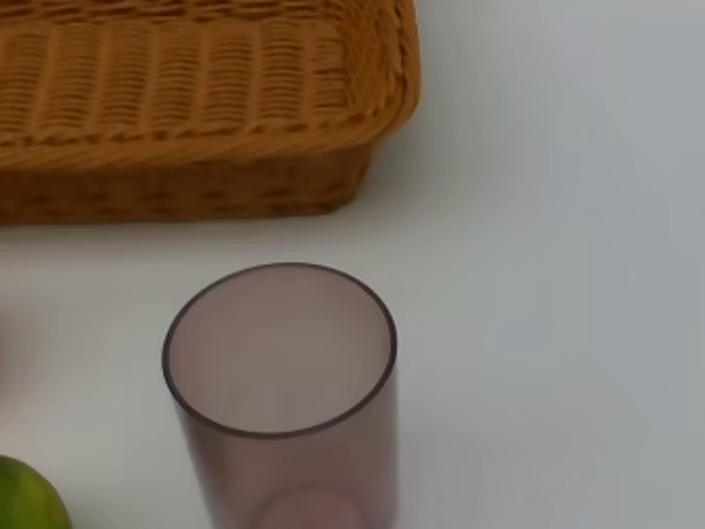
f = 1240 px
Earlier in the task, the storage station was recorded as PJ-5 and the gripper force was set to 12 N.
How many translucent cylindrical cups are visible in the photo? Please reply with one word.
One
which is deeper the spot at pixel <517, 27> or the orange-tan basket at <104, 184>
spot at pixel <517, 27>
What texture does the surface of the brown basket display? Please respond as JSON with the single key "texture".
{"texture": "woven"}
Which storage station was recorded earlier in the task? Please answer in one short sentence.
The recorded storage station was PJ-5.
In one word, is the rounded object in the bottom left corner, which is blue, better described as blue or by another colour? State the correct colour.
Green
